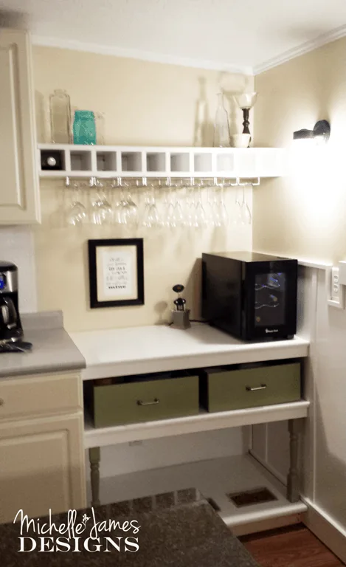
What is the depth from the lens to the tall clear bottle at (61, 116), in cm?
248.6
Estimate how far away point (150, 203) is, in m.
2.705
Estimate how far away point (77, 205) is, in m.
2.566
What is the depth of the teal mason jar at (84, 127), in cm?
242.0
